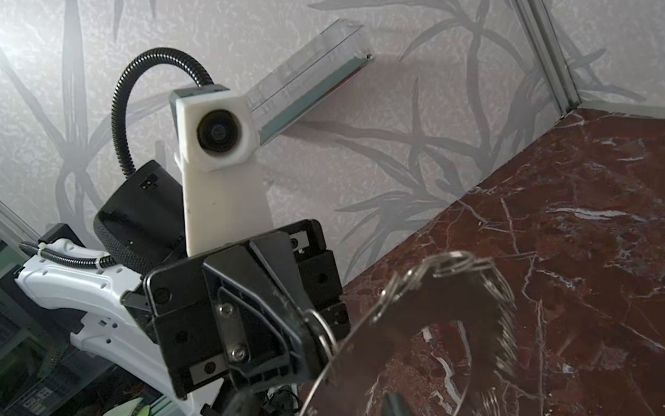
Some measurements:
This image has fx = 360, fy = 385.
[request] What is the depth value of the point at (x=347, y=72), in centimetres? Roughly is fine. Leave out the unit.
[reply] 58
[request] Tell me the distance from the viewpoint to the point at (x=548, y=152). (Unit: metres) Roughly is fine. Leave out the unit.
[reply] 0.67
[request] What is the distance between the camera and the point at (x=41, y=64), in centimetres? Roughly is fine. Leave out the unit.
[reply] 59
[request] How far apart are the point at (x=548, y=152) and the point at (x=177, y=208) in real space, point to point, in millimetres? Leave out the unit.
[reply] 663
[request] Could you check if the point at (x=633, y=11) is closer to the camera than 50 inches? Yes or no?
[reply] Yes.
